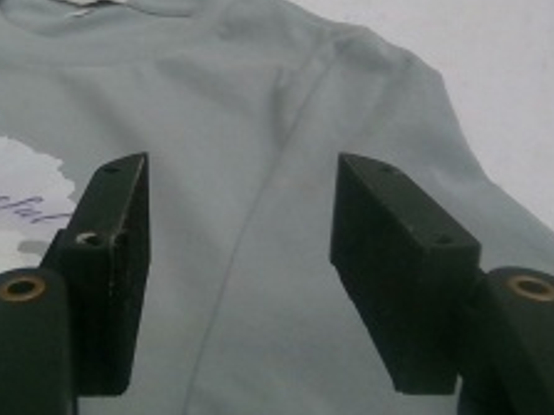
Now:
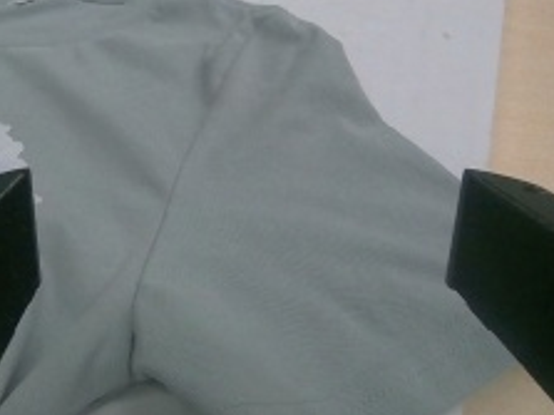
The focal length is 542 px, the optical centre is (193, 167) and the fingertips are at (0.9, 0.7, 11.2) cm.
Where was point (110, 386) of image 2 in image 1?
out of view
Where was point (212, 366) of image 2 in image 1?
out of view
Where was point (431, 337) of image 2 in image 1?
out of view
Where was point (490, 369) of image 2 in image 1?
out of view
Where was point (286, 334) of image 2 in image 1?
out of view
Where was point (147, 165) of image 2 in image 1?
[208, 220]
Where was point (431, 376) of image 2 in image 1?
out of view
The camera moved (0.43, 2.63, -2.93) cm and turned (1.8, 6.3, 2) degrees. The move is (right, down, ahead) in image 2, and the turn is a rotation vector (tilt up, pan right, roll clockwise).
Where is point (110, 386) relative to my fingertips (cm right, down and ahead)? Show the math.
In image 1: out of view, so can't triangulate
Depth ≈ 15.6 cm
Right of the camera = (x - centre x) × depth / focal length = (110 - 193) × 15.6 / 542 = -2.4 cm
Down from the camera = (y - centre y) × depth / focal length = (386 - 167) × 15.6 / 542 = 6.3 cm
From the fingertips = (right, down, depth) - fingertips = (-2.4, 6.3, 15.6) - (0.9, 0.7, 11.2) = (-3.3, 5.6, 4.4) cm
Would the fingertips close on that exact spot? no
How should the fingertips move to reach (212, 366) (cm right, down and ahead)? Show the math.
In image 1: out of view, so can't triangulate
Depth ≈ 15.8 cm
Right of the camera = (x - centre x) × depth / focal length = (212 - 193) × 15.8 / 542 = 0.6 cm
Down from the camera = (y - centre y) × depth / focal length = (366 - 167) × 15.8 / 542 = 5.8 cm
From the fingertips = (right, down, depth) - fingertips = (0.6, 5.8, 15.8) - (0.9, 0.7, 11.2) = (-0.3, 5.1, 4.6) cm
Would the fingertips close on that exact spot? no
